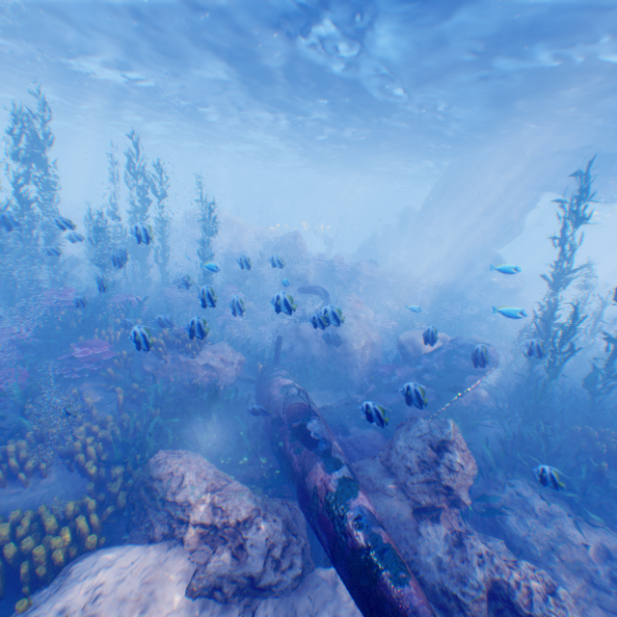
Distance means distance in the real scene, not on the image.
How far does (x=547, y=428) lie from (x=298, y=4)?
15.4 meters

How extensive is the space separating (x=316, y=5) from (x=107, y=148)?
54.2m

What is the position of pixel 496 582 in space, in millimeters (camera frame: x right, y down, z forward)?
(2740, 4008, 4508)

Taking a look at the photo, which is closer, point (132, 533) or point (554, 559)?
point (132, 533)

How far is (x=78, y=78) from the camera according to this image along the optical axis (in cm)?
2023

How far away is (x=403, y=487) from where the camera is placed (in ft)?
18.5

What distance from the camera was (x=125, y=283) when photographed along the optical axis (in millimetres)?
18219

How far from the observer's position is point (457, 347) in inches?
394

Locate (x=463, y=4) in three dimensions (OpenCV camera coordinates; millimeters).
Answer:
(4855, -9544, 9680)

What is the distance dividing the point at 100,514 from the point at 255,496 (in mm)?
2942

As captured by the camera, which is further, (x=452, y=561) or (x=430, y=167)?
(x=430, y=167)

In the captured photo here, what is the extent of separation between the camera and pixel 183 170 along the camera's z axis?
68438 mm

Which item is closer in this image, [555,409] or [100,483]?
[100,483]

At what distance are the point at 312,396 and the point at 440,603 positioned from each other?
21.2ft

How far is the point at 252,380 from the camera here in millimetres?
10945

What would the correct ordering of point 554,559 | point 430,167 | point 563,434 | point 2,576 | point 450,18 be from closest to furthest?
1. point 2,576
2. point 554,559
3. point 563,434
4. point 450,18
5. point 430,167

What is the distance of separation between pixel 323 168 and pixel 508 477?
4300 cm

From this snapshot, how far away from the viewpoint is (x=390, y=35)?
38.3 feet

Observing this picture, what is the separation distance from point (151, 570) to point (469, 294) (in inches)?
1098

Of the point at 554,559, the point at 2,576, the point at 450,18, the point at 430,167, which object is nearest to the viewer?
the point at 2,576

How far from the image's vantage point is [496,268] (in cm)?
884

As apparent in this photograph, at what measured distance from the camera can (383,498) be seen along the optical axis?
562cm

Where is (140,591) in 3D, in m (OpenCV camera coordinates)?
(-2.25, 3.78, 4.12)
